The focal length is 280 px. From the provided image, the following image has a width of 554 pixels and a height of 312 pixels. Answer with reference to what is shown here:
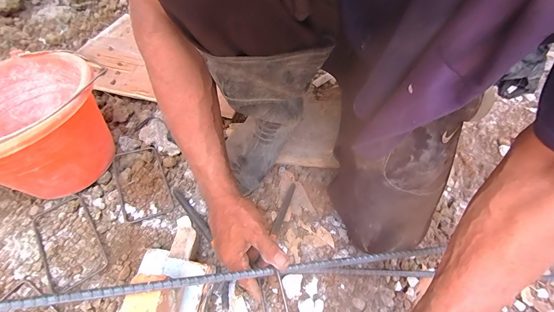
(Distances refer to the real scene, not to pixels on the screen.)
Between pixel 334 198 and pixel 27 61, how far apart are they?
1.907 feet

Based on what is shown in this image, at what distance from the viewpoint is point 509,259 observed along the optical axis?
25.7cm

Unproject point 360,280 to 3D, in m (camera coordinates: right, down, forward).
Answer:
(0.151, 0.226, 0.497)

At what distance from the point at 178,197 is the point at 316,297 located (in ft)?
0.960

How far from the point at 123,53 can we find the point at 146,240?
1.666ft

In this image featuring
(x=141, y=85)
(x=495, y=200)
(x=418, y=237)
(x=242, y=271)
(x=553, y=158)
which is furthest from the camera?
(x=141, y=85)

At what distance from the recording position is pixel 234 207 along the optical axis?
0.370m

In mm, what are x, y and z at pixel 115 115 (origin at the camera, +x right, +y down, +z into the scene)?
(-337, -85, 573)

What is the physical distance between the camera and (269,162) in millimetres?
527

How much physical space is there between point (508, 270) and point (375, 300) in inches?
10.60

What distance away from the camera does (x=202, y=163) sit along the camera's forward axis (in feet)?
1.200

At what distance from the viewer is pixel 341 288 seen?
1.554 feet

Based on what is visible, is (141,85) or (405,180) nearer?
(405,180)

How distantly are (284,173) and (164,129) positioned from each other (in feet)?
0.851

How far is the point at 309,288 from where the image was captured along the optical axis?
0.468 metres

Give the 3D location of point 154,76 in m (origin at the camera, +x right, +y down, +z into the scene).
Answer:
(-0.149, -0.096, 0.335)

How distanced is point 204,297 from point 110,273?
156 millimetres

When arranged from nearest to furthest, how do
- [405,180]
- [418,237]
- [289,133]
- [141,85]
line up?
[405,180] < [418,237] < [289,133] < [141,85]

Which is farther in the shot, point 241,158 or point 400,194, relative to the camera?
point 241,158

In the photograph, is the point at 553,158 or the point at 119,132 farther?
the point at 119,132

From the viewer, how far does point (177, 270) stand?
406 millimetres

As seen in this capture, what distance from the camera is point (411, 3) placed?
20.5 centimetres

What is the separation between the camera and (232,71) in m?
0.313
